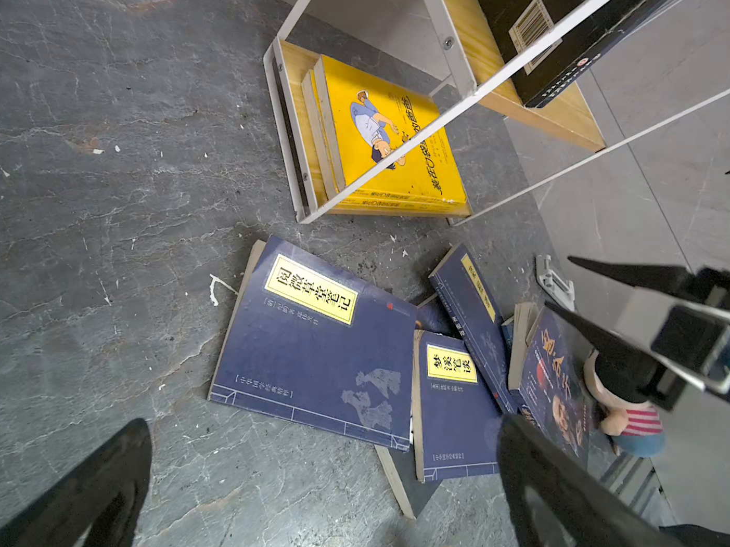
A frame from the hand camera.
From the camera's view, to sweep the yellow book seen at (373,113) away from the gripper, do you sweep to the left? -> no
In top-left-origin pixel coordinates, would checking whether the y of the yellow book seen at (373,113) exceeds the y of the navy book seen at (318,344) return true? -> no
